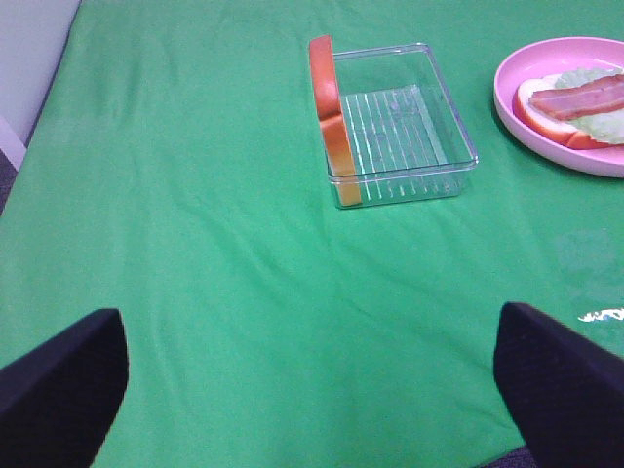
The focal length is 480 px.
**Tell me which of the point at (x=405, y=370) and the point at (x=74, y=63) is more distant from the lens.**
the point at (x=74, y=63)

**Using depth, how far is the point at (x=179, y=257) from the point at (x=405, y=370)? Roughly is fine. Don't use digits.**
twenty-two centimetres

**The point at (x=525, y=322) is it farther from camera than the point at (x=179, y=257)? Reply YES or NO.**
NO

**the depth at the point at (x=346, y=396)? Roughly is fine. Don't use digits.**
thirty-five centimetres

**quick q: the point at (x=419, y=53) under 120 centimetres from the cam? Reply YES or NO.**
YES

